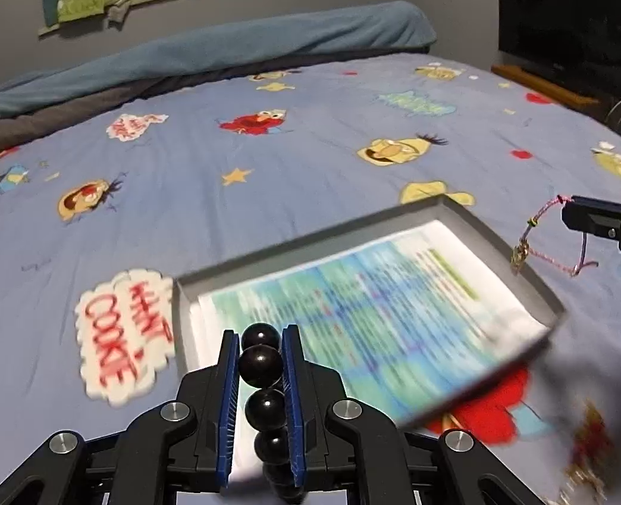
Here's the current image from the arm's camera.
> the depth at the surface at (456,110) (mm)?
669 mm or so.
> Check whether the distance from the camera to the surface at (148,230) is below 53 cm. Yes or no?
yes
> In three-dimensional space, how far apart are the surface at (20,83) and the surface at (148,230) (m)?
It's about 1.050 m.
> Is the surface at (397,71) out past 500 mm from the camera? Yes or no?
yes
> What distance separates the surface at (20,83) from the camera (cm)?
About 86.2 cm.
